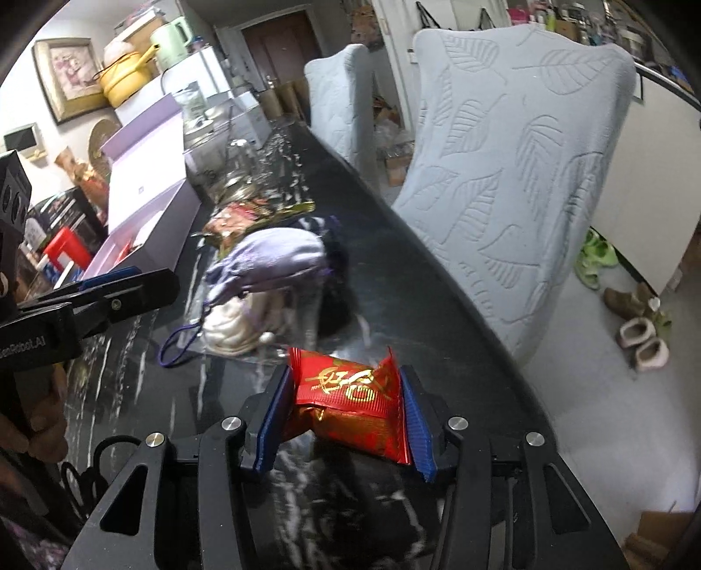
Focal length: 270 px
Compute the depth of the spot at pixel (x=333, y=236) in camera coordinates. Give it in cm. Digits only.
23.4
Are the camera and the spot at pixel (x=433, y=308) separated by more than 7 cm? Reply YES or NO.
YES
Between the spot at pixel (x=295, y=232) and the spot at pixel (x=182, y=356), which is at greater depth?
spot at pixel (x=182, y=356)
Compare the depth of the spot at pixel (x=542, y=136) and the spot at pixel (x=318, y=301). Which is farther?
spot at pixel (x=542, y=136)
